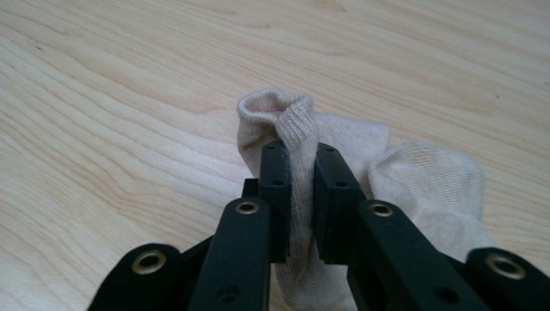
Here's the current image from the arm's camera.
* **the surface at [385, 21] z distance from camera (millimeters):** 254
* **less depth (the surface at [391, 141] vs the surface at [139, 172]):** surface at [139, 172]
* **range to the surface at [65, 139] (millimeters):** 159
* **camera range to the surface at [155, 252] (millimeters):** 61
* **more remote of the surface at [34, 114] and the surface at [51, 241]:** surface at [34, 114]
